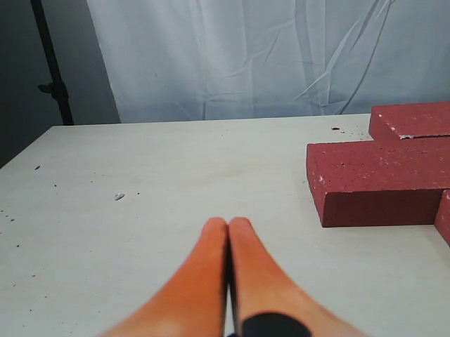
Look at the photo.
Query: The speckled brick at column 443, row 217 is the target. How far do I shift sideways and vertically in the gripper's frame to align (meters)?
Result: To center the speckled brick at column 443, row 217 on the tool axis, the gripper moves 0.234 m to the right and 0.126 m down.
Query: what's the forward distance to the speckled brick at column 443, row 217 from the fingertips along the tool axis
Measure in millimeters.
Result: Ignoring sideways offset, the speckled brick at column 443, row 217 is ahead of the fingertips along the gripper's pointing direction by 227 mm.
